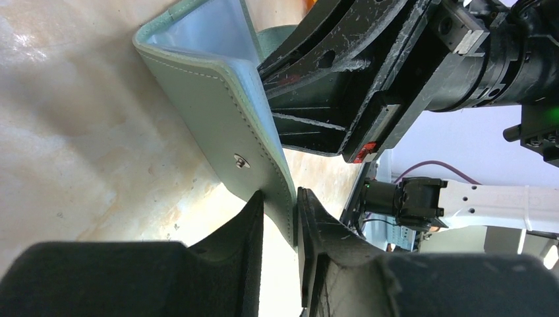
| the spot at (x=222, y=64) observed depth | 9.3 centimeters |
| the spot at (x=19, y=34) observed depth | 9.4 centimeters |
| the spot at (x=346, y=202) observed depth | 49.0 centimeters |
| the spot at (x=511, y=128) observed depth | 19.6 centimeters |
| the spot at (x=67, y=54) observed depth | 10.6 centimeters |
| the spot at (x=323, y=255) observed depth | 7.3 centimeters |
